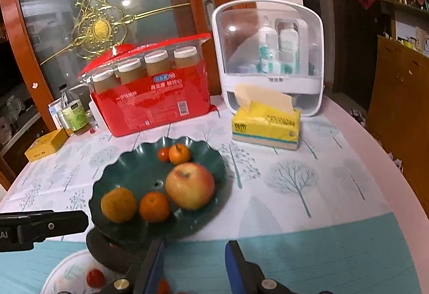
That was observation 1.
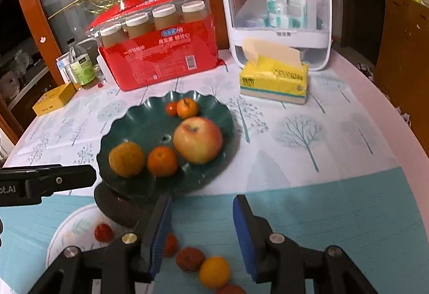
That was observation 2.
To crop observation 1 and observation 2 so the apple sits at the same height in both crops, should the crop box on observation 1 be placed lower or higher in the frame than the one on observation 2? lower
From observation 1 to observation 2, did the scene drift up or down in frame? up
